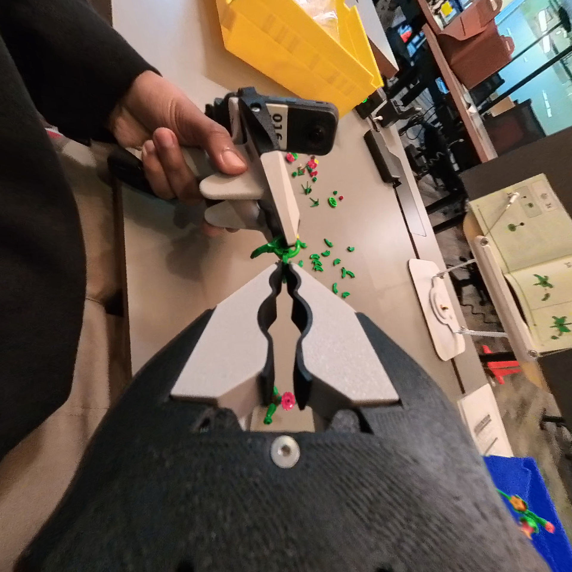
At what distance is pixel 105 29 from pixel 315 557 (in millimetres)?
300

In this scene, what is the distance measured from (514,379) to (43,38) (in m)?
4.34

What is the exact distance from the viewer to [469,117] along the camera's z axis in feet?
4.91

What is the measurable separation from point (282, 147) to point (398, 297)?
1.155 ft

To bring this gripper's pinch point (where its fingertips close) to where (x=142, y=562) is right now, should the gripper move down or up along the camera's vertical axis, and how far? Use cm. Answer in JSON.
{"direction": "down", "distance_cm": 5.7}

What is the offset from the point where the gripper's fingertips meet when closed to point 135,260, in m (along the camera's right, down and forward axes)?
(-0.129, -0.008, 0.054)

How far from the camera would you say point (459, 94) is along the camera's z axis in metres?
1.55

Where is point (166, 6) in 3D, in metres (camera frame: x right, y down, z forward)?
(-0.156, -0.364, 0.313)

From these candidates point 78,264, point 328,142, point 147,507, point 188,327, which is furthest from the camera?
point 328,142

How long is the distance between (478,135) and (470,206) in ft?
5.23

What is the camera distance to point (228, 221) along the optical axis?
18.6cm

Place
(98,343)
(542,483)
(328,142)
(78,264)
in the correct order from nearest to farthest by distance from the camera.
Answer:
(78,264) → (98,343) → (328,142) → (542,483)

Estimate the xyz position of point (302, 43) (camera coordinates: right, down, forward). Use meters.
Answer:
(0.026, -0.369, 0.366)

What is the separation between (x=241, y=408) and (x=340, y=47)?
0.52m

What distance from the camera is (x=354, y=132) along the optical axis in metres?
0.57

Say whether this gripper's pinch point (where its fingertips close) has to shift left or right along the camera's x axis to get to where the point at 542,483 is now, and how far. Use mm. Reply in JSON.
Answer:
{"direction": "right", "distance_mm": 366}

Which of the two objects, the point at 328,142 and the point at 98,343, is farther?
the point at 328,142

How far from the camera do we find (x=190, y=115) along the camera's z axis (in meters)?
0.17

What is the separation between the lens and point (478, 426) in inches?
19.92

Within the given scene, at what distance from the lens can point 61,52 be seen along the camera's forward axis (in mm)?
166

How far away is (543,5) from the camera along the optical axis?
4.34 meters

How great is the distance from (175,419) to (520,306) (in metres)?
0.53

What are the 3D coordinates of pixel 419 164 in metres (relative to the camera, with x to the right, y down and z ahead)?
(1.499, -1.366, 2.687)

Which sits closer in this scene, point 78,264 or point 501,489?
point 78,264

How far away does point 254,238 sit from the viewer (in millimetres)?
292

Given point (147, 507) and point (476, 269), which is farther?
point (476, 269)

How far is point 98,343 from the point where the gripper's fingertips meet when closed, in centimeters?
16.3
